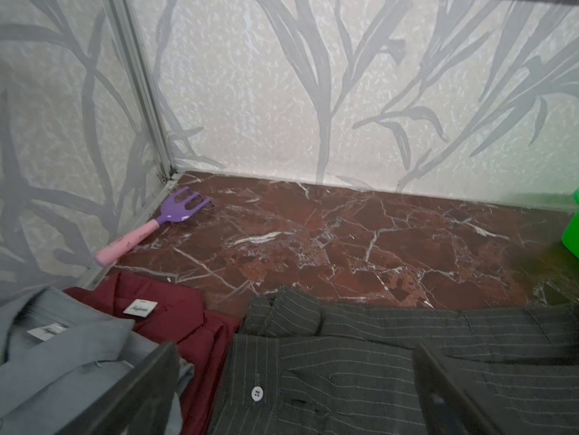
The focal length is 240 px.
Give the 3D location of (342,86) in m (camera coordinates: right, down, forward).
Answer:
(0.108, -0.250, 0.494)

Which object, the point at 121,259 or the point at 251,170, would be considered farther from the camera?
the point at 251,170

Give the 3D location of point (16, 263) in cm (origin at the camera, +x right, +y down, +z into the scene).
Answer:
(-37.2, 5.8, 34.2)

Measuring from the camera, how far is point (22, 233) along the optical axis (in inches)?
13.60

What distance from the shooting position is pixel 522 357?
0.990ft

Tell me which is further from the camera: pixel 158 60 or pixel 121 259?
pixel 158 60

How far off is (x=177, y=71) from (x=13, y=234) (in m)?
0.375

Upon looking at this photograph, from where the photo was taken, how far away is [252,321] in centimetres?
31.4

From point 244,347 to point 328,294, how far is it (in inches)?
6.01

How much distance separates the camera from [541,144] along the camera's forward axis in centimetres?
51.7

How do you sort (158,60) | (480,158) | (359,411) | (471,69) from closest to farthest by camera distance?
(359,411)
(471,69)
(158,60)
(480,158)

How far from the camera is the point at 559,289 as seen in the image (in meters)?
0.404

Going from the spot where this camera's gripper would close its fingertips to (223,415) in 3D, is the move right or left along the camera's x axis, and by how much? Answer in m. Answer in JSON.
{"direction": "left", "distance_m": 0.068}

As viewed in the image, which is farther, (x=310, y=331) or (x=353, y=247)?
(x=353, y=247)

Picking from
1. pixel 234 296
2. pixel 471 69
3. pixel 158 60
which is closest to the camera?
pixel 234 296

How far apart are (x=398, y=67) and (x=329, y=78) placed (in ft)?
0.434

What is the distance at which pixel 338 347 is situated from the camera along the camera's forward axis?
296mm

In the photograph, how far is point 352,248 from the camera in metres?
0.448

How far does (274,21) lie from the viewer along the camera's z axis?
0.441 metres

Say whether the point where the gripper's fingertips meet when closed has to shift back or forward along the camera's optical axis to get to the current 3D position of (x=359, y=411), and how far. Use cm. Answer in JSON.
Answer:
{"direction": "forward", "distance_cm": 17.2}

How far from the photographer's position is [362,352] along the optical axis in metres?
0.297

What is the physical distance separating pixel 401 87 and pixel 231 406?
1.844ft

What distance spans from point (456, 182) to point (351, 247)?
1.166 feet

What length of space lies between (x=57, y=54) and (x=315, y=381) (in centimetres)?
55.2

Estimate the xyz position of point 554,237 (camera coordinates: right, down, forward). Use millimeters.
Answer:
(556, 39, 495)

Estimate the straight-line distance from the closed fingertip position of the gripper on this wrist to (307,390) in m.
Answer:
0.224

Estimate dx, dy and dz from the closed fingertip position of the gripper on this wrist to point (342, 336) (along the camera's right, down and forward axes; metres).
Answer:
(0.067, 0.092, 0.217)
